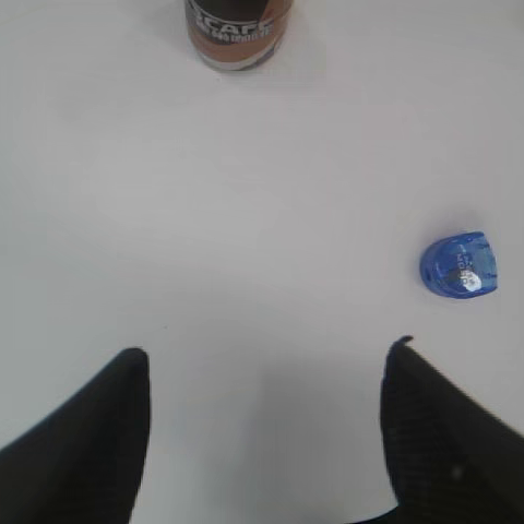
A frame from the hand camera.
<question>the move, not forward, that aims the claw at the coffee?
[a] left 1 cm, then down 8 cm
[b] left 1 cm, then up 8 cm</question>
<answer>b</answer>
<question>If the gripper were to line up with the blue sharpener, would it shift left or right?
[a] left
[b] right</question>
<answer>b</answer>
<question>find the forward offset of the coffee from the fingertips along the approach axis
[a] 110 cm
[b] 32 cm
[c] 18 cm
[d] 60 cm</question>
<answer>c</answer>
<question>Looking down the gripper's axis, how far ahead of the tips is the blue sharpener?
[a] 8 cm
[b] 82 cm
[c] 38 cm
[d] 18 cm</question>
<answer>d</answer>
